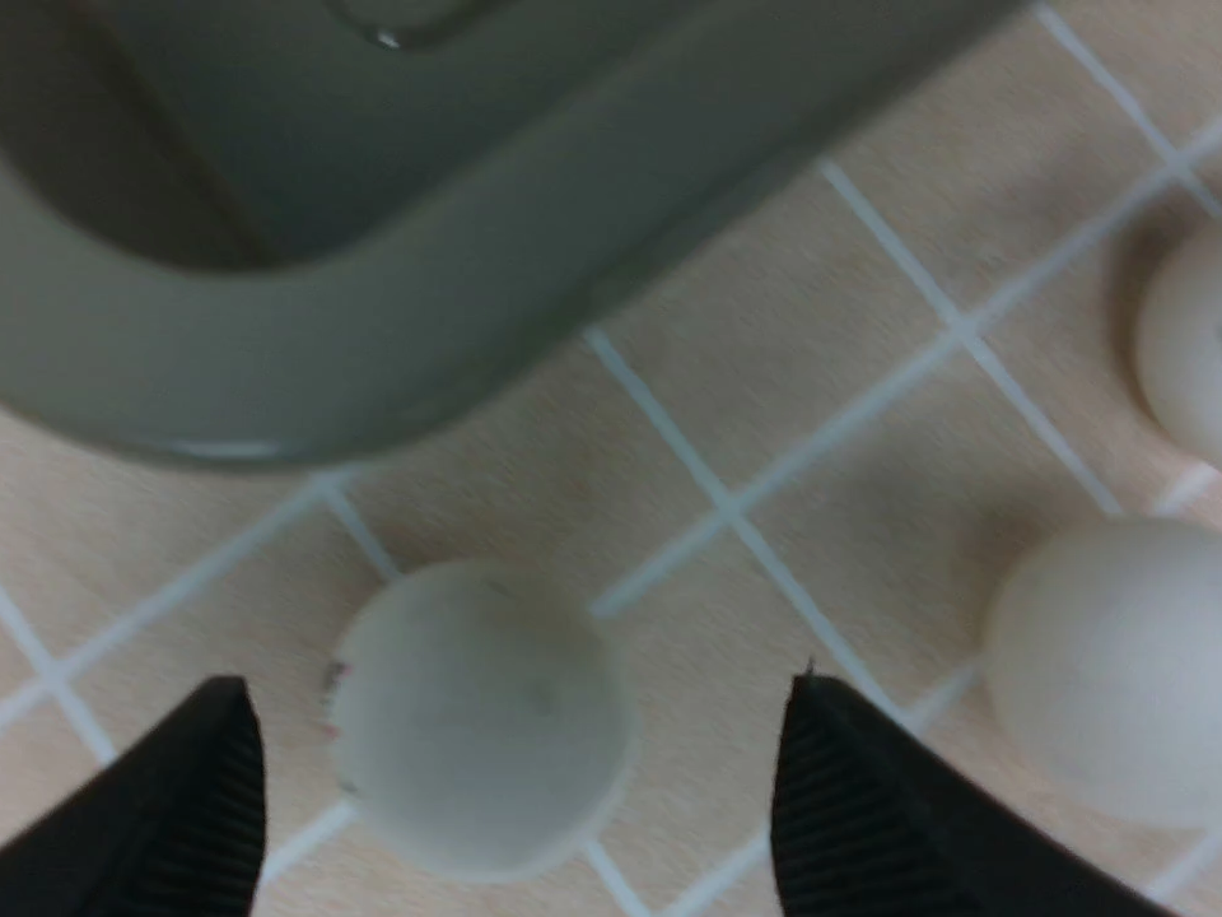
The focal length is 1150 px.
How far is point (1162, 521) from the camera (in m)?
0.15
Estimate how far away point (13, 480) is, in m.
0.17
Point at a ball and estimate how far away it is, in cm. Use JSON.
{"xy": [1148, 628], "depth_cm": 13.8}
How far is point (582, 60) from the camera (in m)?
0.19
